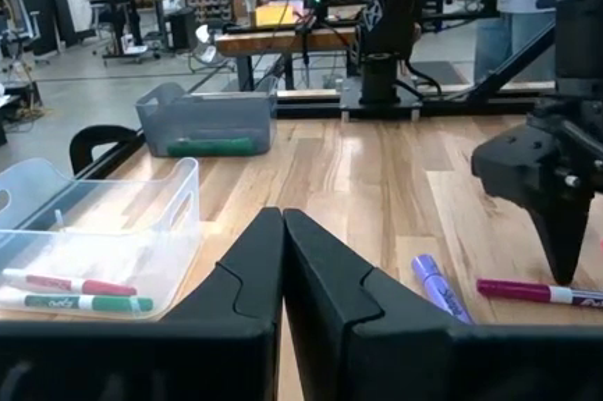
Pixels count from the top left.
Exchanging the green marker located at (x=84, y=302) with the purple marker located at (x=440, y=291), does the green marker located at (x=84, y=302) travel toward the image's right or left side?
Right
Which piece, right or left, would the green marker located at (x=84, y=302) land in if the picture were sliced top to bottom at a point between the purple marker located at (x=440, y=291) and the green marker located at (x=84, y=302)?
Left
